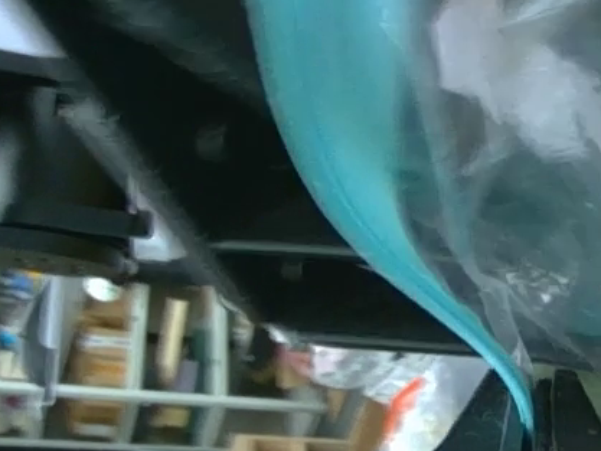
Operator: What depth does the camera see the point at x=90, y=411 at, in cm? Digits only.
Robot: 460.0
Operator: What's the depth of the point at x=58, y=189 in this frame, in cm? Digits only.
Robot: 46.2
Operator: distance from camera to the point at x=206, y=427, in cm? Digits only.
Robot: 462.7
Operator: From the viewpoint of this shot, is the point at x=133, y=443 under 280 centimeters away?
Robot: no
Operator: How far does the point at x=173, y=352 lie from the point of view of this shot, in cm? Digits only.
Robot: 464.8
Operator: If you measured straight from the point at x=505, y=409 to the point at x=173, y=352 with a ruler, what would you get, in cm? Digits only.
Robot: 460.9
